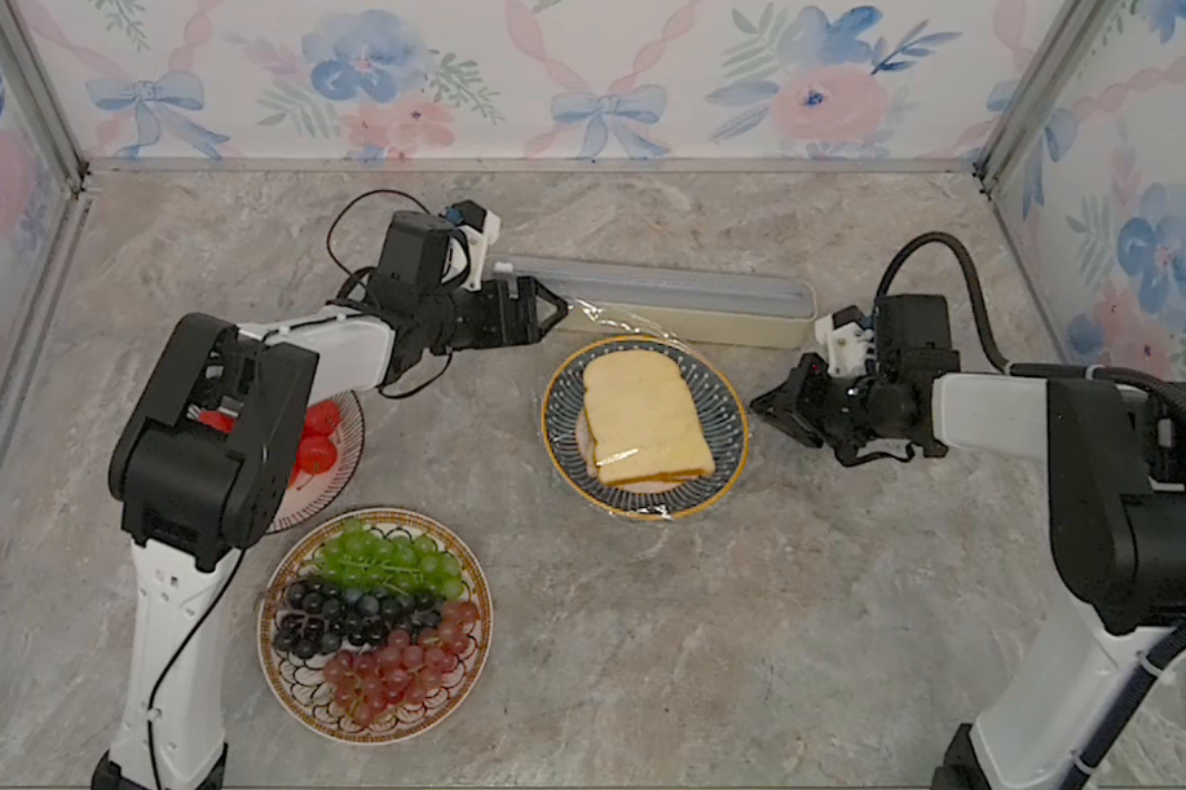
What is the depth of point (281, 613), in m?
0.851
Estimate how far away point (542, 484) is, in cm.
95.8
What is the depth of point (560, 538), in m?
0.932
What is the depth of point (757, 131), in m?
1.238
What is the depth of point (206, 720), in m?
0.656
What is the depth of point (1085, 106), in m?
1.103
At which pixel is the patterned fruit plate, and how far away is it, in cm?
(304, 683), 82.7 cm
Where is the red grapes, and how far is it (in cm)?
(367, 678), 80.7 cm
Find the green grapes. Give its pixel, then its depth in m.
(356, 552), 0.874 m
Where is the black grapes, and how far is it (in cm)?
(316, 616), 83.3 cm
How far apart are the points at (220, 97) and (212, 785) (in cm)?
78.0
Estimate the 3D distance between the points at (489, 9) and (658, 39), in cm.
20.3
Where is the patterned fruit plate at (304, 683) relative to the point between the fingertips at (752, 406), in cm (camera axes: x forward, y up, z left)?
-18.5, -21.0, 43.6
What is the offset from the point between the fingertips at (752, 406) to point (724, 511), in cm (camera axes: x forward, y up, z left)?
-6.9, -9.2, 4.6
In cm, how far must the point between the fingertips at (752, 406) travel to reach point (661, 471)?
14.9
